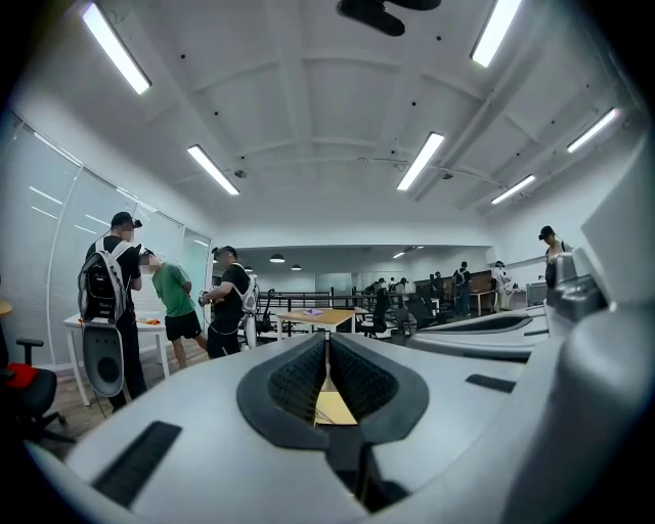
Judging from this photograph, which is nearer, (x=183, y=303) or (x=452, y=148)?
(x=183, y=303)

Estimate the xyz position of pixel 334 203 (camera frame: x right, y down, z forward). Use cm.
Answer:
(21.2, -145.3, 383.2)

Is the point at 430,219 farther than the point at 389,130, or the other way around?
the point at 430,219

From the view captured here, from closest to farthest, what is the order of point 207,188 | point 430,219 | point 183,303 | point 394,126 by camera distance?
point 183,303 → point 394,126 → point 207,188 → point 430,219

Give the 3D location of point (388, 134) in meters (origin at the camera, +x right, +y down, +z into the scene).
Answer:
(1.142, -2.290, 2.262)

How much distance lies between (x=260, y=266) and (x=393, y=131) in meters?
5.42

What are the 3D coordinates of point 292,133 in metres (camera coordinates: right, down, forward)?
(-0.611, -2.294, 2.323)

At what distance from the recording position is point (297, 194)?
3878 mm

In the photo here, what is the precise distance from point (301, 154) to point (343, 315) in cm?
317.5

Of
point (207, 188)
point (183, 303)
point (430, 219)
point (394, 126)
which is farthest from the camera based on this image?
point (430, 219)

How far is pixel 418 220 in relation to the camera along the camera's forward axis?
3.73 m

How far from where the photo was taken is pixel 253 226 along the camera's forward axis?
3.74 m

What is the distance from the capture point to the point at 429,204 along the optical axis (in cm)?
382.1

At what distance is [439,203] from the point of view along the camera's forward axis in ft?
12.56

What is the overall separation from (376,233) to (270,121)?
322.3cm

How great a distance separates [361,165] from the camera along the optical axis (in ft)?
10.03

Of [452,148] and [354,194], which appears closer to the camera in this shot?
[452,148]

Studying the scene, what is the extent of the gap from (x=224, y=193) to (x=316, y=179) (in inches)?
94.29

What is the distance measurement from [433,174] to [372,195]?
63.20 inches

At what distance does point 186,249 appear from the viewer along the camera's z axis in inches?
107.41

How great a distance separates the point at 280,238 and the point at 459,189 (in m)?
4.96

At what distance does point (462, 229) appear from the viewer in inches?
143.90

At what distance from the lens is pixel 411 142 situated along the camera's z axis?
7.659ft
